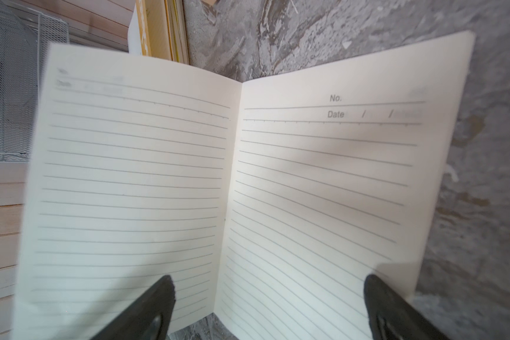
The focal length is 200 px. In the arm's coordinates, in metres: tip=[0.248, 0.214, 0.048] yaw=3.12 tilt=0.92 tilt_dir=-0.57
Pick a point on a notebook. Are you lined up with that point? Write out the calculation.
Notebook: pixel (262, 188)
Spot straight below the gripper: (319, 263)
Gap right in the picture ≈ -0.053 m
Gap up in the picture ≈ 0.039 m
Picture right, in the arm's axes = (cos(yaw), sin(yaw)) = (cos(3.12), sin(3.12)) = (-1.000, 0.022)
Picture up, in the arm's axes = (-sin(yaw), cos(yaw)) = (-0.022, -1.000)
Move = gap right * picture right + gap up * picture up = -0.053 * (-1.000, 0.022) + 0.039 * (-0.022, -1.000) = (0.052, -0.040) m
Target = tip + move = (0.248, 0.214) + (0.052, -0.040) = (0.300, 0.174) m
Length of the move = sqrt(0.052^2 + (-0.040)^2) = 0.066 m
Lined up (within 0.02 m)? 0.066 >= 0.02, so no
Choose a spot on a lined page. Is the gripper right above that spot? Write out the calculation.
Lined page: pixel (346, 127)
Spot straight below the gripper: (319, 263)
Gap right in the picture ≈ 0.016 m
Gap up in the picture ≈ 0.074 m
Picture right, in the arm's axes = (cos(yaw), sin(yaw)) = (cos(3.12), sin(3.12)) = (-1.000, 0.022)
Picture up, in the arm's axes = (-sin(yaw), cos(yaw)) = (-0.022, -1.000)
Move = gap right * picture right + gap up * picture up = 0.016 * (-1.000, 0.022) + 0.074 * (-0.022, -1.000) = (-0.018, -0.074) m
Target = tip + move = (0.248, 0.214) + (-0.018, -0.074) = (0.230, 0.140) m
Length of the move = sqrt((-0.018)^2 + (-0.074)^2) = 0.076 m
Lined up (within 0.02 m)? 0.076 >= 0.02, so no
